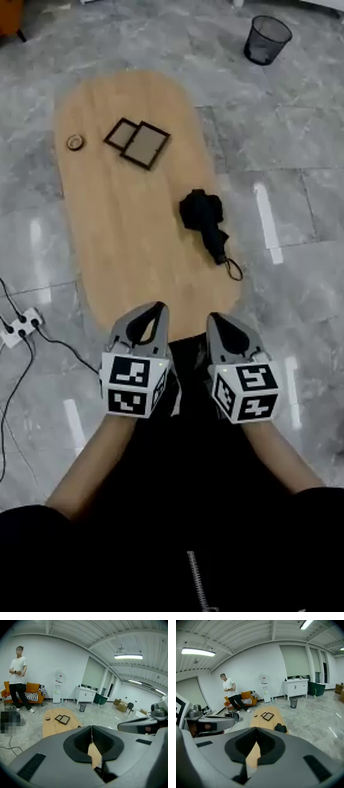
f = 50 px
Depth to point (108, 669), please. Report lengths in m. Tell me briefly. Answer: From the viewpoint of this photo, point (108, 669) is 2.88 meters away.
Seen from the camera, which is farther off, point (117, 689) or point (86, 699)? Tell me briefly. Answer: Out of point (117, 689) and point (86, 699), the one further from the camera is point (117, 689).
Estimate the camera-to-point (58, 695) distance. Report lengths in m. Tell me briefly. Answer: From the viewpoint of this photo, point (58, 695) is 1.83 meters away.
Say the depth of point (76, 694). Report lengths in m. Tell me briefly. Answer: The distance between the lens and point (76, 694) is 2.32 meters.
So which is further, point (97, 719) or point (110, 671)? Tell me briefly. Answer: Measured from the camera, the farther of point (97, 719) and point (110, 671) is point (110, 671).
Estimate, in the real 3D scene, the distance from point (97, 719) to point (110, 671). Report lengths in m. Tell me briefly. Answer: The distance separating point (97, 719) and point (110, 671) is roughly 3.78 meters.
